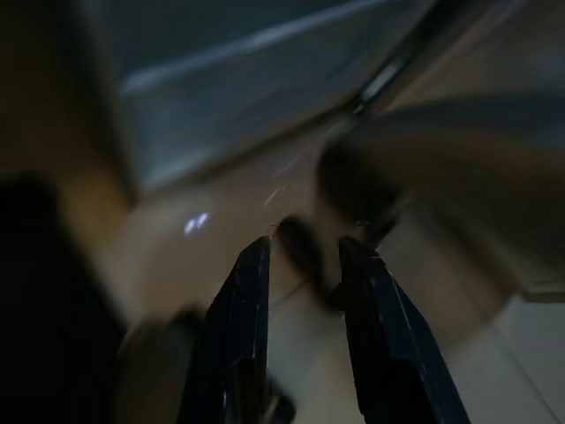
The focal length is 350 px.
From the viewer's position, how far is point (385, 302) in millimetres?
77

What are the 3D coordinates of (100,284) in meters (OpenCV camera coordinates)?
(-0.287, 0.113, 0.551)

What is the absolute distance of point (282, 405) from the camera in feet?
1.92

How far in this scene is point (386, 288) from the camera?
8.0 cm

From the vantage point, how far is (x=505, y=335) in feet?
2.52

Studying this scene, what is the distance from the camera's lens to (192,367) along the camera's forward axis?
6.7 cm

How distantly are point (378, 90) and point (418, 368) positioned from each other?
2.510ft

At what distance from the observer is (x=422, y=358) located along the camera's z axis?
6.7 cm

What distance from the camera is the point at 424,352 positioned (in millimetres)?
68

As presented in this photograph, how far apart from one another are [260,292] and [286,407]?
590 millimetres

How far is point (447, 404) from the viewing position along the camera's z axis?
0.06 metres

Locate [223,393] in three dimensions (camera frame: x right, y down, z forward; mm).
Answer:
(-11, 32, 63)

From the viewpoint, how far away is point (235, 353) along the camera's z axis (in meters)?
0.07

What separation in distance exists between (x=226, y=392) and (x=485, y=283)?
88.6 cm

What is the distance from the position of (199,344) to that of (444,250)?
83.1cm

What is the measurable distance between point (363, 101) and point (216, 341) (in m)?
0.80

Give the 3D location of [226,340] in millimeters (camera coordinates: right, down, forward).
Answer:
(-11, 25, 70)

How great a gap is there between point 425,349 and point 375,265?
0.077 feet
